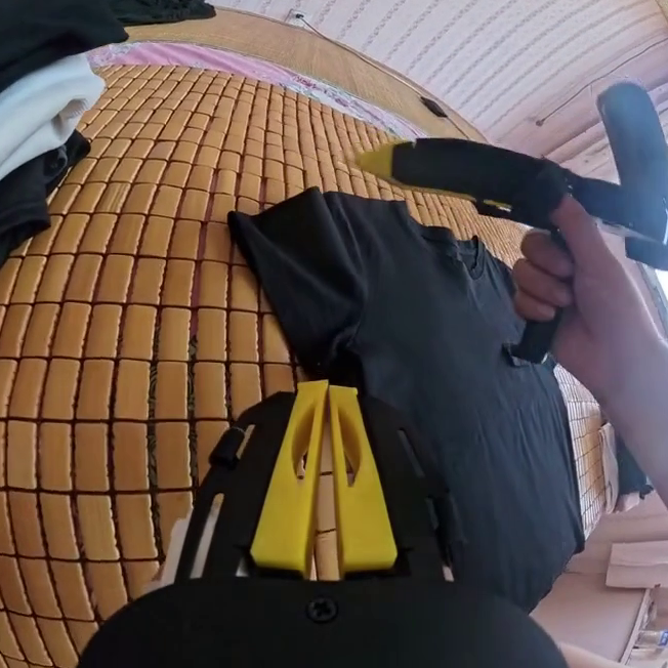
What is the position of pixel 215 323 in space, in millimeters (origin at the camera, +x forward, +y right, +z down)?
(185, -79, -9)

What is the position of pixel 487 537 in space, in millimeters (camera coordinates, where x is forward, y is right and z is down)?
(220, 160, 201)

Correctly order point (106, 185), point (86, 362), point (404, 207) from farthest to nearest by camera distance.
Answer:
point (404, 207)
point (106, 185)
point (86, 362)

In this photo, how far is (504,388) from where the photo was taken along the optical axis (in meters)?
0.331

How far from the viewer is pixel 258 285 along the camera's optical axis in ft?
0.699

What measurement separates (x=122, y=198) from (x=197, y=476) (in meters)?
0.218

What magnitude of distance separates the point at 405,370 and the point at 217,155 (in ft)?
0.917

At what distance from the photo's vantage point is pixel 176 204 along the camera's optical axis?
20.6 centimetres

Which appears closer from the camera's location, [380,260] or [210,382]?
[210,382]

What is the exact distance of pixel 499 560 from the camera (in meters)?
0.216

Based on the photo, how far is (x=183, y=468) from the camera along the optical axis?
0.444 ft

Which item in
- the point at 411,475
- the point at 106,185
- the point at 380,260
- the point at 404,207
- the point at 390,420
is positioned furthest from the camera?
the point at 404,207

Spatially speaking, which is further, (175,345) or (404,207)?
(404,207)

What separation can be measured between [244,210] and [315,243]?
6.9 cm

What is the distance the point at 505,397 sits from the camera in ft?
1.068

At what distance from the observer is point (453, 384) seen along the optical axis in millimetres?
277

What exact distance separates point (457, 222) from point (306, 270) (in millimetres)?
358

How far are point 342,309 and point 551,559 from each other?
0.467m

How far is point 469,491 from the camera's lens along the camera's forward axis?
23.2 centimetres

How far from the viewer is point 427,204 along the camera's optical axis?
1.418 feet

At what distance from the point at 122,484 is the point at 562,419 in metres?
0.604

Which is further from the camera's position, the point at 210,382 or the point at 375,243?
the point at 375,243

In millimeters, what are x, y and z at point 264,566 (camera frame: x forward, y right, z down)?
(50, -16, 52)
